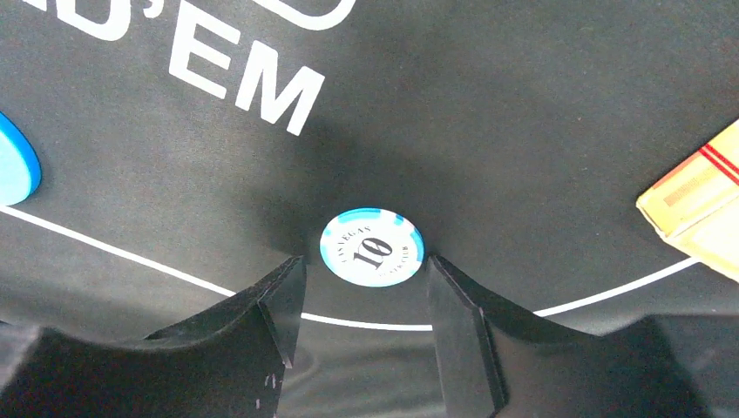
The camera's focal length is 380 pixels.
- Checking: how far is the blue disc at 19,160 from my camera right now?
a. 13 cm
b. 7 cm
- a
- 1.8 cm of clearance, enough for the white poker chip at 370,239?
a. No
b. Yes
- a
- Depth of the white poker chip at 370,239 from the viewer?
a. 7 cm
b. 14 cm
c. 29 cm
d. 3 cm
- b
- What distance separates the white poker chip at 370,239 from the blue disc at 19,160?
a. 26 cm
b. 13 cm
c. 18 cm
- b
